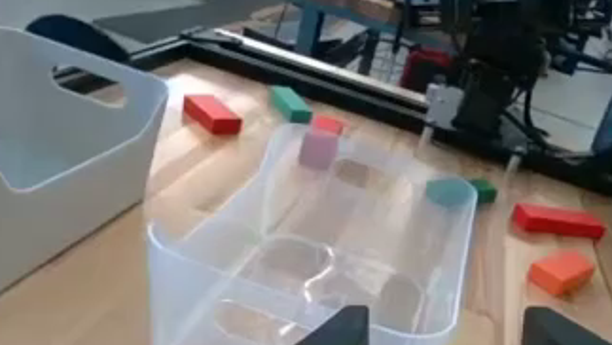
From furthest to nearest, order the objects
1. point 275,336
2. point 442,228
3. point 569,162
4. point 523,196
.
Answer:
1. point 569,162
2. point 523,196
3. point 442,228
4. point 275,336

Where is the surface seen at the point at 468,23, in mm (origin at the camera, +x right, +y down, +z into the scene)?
(145, -131, 541)

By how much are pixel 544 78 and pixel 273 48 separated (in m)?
0.373

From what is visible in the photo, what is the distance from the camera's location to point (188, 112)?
0.623m

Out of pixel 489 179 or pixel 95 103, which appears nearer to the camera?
pixel 95 103

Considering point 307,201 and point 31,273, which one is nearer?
point 31,273

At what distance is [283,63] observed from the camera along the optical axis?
2.660ft

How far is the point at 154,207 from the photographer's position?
0.447m

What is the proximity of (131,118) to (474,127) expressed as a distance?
1.355ft

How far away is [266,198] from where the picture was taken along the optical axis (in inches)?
17.19

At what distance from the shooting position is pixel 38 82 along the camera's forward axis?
0.470 metres

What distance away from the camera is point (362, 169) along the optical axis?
0.426 meters

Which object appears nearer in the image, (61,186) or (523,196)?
(61,186)

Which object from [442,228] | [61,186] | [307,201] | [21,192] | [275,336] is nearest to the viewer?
[275,336]

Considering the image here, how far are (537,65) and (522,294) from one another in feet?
0.946

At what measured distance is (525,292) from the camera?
0.446 m

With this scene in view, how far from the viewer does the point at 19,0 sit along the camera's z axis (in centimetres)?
344.4

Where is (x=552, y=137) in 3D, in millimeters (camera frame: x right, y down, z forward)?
(302, -44, 723)

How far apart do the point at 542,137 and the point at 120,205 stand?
0.508 m

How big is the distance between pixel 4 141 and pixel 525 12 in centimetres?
42.4

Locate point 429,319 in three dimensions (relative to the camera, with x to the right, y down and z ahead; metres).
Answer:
(0.076, 0.091, 0.368)

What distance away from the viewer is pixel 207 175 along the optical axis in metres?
0.512

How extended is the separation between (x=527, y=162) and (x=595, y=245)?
174 mm
